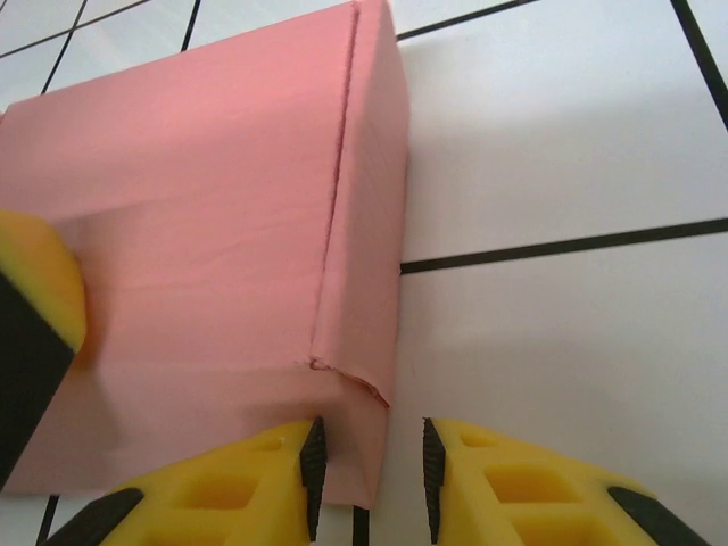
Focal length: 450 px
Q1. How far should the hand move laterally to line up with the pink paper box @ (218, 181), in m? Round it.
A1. 0.04 left

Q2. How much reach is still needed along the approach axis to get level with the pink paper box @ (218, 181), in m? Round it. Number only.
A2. 0.04

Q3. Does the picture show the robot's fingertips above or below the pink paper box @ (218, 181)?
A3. below

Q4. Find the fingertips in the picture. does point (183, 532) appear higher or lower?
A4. lower

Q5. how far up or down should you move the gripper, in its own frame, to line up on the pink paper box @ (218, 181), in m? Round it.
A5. 0.04 up

